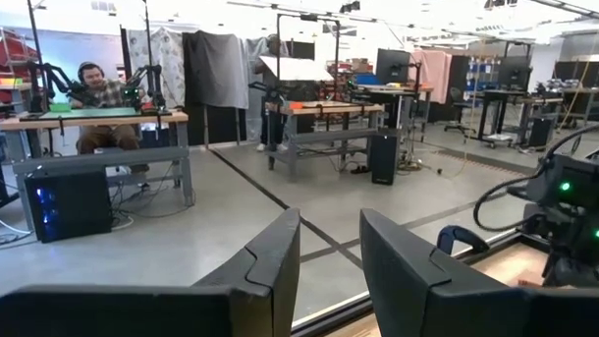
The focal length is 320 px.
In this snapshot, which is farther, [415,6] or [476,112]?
[476,112]

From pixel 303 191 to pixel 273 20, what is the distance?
2767mm

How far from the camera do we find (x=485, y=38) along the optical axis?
16.561 ft

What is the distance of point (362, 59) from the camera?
16.314 feet

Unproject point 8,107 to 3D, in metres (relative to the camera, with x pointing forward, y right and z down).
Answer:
(2.724, -2.482, -0.519)

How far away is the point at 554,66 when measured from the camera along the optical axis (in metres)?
4.970

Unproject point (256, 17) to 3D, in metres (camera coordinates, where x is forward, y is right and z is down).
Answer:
(4.627, -0.621, -2.202)

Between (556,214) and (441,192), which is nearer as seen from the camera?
(556,214)

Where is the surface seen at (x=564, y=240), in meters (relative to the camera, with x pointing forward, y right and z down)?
(0.456, 0.389, 0.105)

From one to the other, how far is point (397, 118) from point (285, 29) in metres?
2.053

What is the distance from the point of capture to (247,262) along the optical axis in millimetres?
68

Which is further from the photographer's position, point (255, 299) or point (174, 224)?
point (174, 224)

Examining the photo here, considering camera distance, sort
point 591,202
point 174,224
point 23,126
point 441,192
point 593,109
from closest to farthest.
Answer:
point 591,202
point 23,126
point 174,224
point 441,192
point 593,109

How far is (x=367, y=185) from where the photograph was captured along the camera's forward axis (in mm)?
3702

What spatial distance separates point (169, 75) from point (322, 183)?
7.737 ft

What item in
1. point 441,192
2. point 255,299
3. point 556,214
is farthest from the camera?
point 441,192

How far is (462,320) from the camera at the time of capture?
0.049m

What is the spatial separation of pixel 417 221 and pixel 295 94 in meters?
1.882

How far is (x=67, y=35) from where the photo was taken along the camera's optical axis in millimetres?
3597

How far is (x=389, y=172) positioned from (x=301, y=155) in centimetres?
107.2

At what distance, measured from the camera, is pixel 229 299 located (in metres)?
0.035

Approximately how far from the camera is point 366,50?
16.604ft

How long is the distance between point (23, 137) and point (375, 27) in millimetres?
4694
